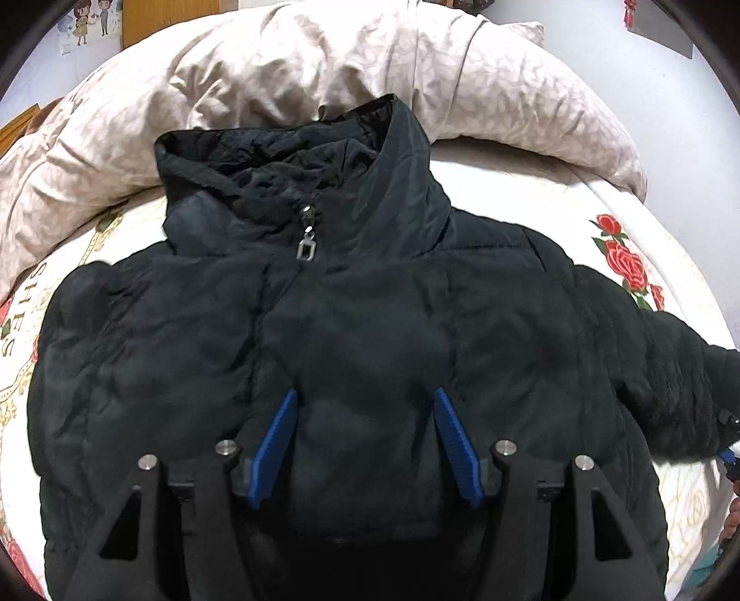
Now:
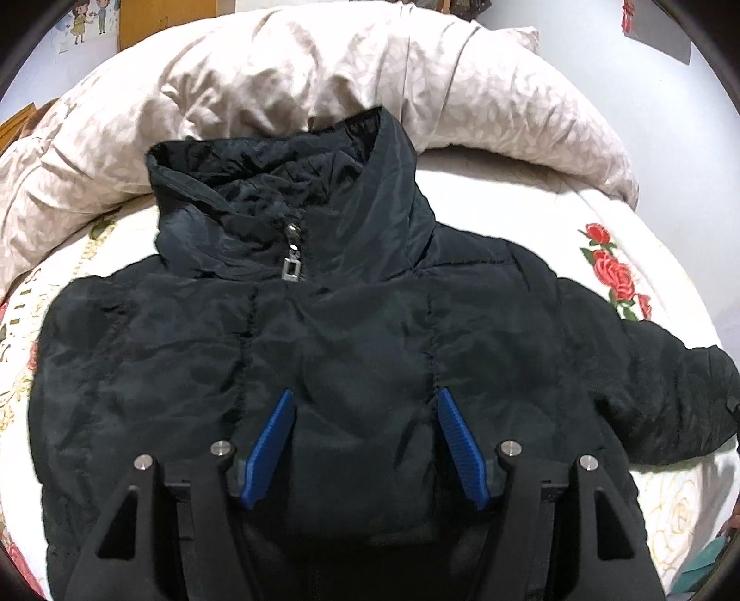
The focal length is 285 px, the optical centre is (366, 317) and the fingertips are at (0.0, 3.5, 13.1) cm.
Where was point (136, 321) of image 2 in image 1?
[142, 301]
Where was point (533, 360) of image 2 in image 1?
[555, 341]
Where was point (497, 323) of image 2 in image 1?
[519, 302]
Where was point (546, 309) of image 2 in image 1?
[565, 291]
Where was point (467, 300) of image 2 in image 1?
[488, 279]
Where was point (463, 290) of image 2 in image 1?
[483, 269]
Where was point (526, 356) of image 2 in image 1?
[548, 336]
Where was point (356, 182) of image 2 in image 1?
[371, 167]
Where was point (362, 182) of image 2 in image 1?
[377, 166]
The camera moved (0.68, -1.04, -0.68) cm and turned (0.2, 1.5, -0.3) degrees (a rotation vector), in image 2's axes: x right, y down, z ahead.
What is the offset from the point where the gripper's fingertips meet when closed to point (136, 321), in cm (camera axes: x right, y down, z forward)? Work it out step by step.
In image 1: (142, 301)
Lens distortion: too large to triangulate
Depth: about 12.7 cm
Right of the camera: about -13.5 cm
Down from the camera: about 0.3 cm
From the fingertips = (right, down, depth) - fingertips = (-13.5, 0.3, 12.7) - (0.0, 3.5, 13.1) = (-13.5, -3.2, -0.4) cm
Between the fingers? no
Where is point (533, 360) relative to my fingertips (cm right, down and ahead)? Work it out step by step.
In image 1: (555, 341)
Lens distortion: too large to triangulate
Depth: about 14.4 cm
Right of the camera: about 9.7 cm
Down from the camera: about 2.5 cm
From the fingertips = (right, down, depth) - fingertips = (9.7, 2.5, 14.4) - (0.0, 3.5, 13.1) = (9.7, -1.0, 1.3) cm
Between the fingers? no
